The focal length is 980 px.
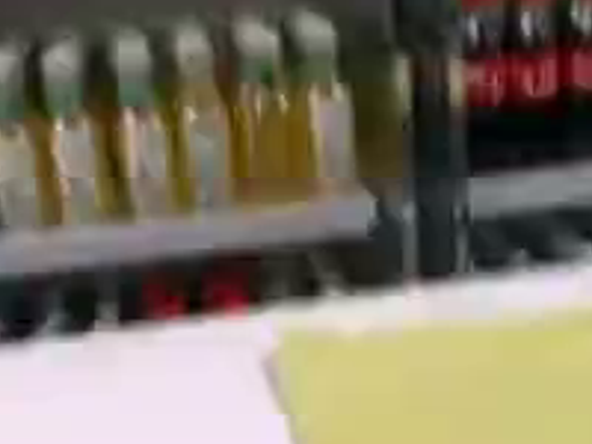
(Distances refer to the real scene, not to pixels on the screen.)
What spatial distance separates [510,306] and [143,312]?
2.306 feet

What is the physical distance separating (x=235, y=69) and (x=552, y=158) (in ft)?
1.341

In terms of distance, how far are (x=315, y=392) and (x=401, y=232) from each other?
605 millimetres

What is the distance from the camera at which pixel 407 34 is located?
1.053m

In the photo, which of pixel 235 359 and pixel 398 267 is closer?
pixel 235 359

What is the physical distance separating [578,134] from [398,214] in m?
0.285

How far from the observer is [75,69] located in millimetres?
1131

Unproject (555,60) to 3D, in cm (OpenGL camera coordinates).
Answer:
(31.9, 19.6, -120.0)

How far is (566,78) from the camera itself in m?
1.208

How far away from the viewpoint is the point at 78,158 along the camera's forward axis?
1.134 m

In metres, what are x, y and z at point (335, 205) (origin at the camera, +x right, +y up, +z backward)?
(0.049, 0.018, -1.163)

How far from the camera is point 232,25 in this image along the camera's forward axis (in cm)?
125.2

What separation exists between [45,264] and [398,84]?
0.445 metres

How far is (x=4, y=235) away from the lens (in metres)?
1.129

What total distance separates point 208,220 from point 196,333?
1.720 ft

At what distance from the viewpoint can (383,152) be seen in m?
1.127

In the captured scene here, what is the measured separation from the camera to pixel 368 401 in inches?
20.19

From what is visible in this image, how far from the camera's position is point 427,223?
1.104 meters

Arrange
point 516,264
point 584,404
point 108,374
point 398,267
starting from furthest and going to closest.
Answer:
point 516,264 → point 398,267 → point 108,374 → point 584,404

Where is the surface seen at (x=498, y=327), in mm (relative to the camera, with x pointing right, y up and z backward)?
(126, -65, -595)

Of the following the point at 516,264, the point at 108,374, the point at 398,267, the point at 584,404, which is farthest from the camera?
the point at 516,264

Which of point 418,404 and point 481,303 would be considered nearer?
point 418,404

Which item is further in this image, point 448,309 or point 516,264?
point 516,264
